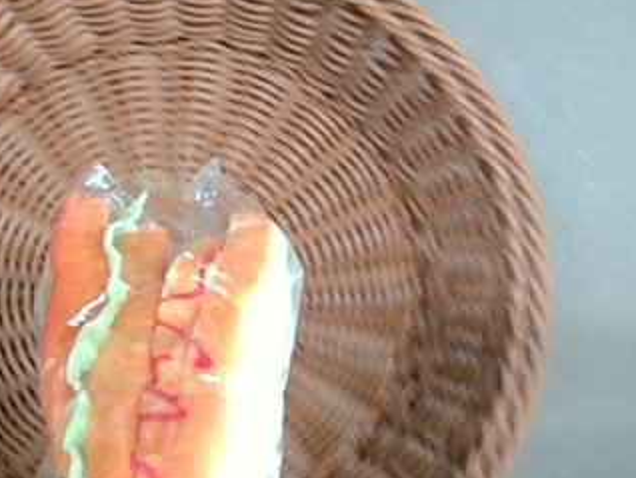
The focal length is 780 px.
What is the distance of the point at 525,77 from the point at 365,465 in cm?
19.3

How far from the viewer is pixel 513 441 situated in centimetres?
32.5

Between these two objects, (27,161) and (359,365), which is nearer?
(27,161)

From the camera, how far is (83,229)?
172 millimetres

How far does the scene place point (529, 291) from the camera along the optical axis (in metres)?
0.32

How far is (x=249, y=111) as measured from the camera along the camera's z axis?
33.1cm

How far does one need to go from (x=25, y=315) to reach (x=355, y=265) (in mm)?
144

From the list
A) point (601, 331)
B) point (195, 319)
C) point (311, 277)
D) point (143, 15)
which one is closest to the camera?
point (195, 319)

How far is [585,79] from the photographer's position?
1.267ft

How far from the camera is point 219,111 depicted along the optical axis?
32.9 cm

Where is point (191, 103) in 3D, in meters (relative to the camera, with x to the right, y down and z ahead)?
(-0.054, -0.058, 0.326)

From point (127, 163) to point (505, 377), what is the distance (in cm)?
17.6

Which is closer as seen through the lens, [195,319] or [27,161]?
[195,319]

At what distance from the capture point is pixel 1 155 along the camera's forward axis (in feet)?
1.03

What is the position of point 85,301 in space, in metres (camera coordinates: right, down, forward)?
(-0.047, 0.012, 0.151)

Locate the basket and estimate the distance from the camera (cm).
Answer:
(393, 111), 33.2 cm

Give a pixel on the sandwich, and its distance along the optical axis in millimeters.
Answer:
(157,413), 123 millimeters

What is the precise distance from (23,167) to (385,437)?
0.20 m

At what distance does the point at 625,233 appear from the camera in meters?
0.40
